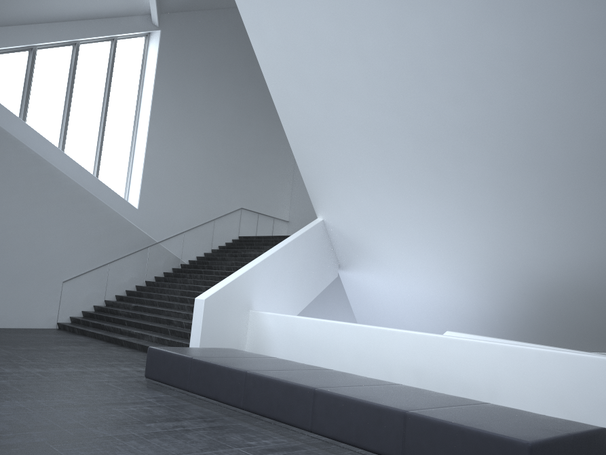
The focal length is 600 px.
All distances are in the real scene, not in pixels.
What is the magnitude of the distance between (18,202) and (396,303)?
10.6 m

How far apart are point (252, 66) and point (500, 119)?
15.6 metres

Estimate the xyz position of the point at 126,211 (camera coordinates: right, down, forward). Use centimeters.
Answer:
(-539, -49, 1843)

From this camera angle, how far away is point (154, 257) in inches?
765

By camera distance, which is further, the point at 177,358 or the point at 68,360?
the point at 68,360

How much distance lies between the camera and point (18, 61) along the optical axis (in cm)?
1597

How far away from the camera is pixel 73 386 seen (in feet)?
26.6

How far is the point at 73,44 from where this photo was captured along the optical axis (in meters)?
17.3

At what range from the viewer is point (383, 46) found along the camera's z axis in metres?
10.3

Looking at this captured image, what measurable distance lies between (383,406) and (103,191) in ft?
46.3

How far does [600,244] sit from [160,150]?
13.8 m

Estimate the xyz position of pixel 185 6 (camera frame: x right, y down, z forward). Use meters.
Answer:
(-3.89, -7.33, 20.00)

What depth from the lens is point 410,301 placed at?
16691 mm

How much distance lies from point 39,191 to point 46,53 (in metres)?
3.93

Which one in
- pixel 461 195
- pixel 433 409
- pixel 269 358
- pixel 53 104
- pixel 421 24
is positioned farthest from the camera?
pixel 53 104

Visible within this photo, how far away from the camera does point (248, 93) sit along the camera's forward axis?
2350 cm

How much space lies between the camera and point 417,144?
38.0 feet

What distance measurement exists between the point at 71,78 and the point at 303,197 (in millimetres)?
11114

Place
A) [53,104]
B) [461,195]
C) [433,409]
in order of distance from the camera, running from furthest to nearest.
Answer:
[53,104] → [461,195] → [433,409]

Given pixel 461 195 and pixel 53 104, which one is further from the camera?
pixel 53 104

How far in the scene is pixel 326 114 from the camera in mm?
13067

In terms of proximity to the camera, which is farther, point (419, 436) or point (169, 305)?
point (169, 305)

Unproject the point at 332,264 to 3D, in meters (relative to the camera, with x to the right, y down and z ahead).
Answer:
(0.89, 1.10, 17.84)
